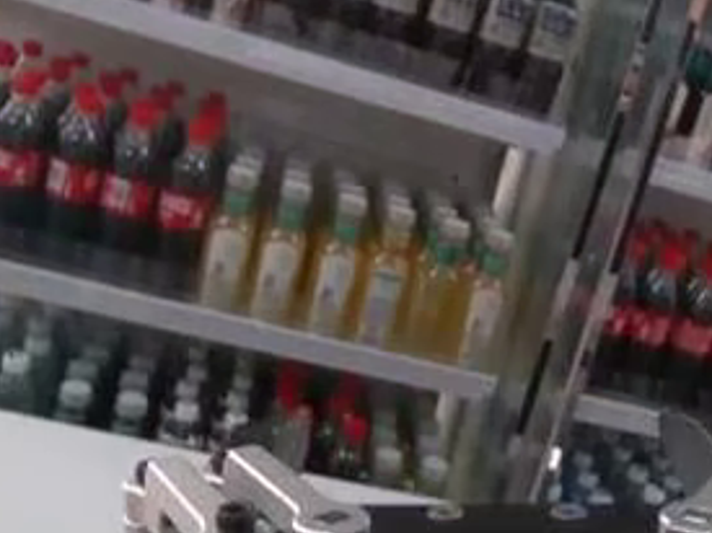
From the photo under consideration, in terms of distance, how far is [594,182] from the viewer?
106.5cm

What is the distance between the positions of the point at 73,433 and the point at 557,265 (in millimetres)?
688

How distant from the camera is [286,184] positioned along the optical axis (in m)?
1.16

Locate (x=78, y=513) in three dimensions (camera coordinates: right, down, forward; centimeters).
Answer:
(-16.2, 14.6, 53.2)

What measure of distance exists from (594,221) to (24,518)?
76.6 centimetres

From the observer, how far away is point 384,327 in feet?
3.91

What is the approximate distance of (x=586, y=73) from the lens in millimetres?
1162

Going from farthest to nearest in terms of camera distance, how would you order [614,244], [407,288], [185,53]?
[185,53], [407,288], [614,244]

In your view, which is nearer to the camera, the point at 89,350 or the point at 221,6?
the point at 221,6

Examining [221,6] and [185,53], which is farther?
[185,53]

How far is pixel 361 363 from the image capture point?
118.0 cm

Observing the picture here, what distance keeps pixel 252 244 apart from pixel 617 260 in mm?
481

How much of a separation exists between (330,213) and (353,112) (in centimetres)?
30.2

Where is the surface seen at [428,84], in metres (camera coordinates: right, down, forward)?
(0.099, -0.244, 1.131)

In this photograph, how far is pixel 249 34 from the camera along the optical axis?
1081 mm

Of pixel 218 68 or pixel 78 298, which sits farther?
pixel 218 68

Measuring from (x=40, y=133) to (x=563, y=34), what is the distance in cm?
70.7

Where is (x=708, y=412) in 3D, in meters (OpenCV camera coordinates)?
(0.541, 0.224, 1.275)

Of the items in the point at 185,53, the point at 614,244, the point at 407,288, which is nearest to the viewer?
the point at 614,244

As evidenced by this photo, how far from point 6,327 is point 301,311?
0.42m

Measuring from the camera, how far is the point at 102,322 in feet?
4.51

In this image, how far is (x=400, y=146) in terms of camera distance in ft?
4.75

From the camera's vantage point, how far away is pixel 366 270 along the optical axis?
118.3 centimetres
